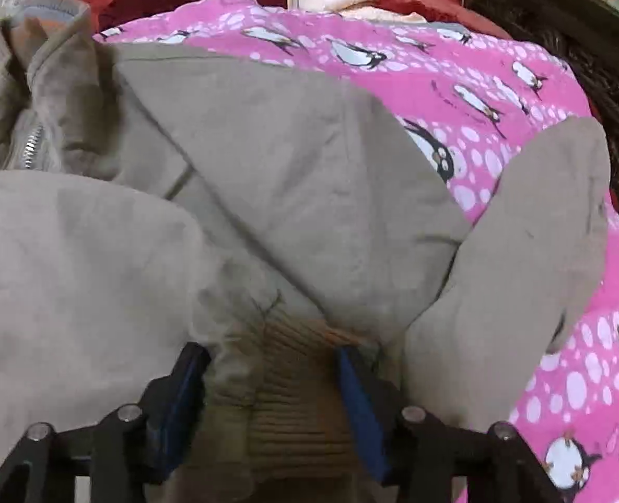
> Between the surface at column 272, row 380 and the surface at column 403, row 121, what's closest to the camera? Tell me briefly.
The surface at column 272, row 380 is the nearer one.
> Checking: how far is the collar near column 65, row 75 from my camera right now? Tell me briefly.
I'd estimate 97 mm.
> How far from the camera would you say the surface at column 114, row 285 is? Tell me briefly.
Around 103 mm.
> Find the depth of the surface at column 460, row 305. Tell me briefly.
Depth: 128 mm.
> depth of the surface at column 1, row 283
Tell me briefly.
88 mm.
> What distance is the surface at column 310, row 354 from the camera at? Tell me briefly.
Roughly 112 mm from the viewpoint.
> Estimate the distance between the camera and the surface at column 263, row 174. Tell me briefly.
Looks like 118 mm.
